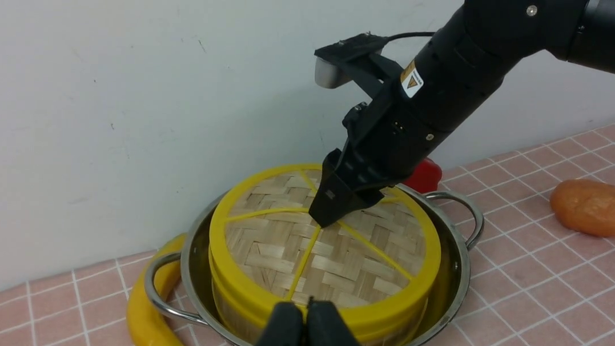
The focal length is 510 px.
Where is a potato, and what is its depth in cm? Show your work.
Position in the image: (595, 207)
Edge pixels: (588, 234), (601, 183)
Size in the image = √((601 - 588)² + (234 - 183)²) = 53 px
Real size ≈ 6.3 cm
Distance from the camera = focal length · real size / size in the image = 510 · 6.3 / 53 = 60.6 cm
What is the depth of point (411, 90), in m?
0.334
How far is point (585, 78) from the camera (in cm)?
75.3
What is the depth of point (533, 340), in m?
0.509
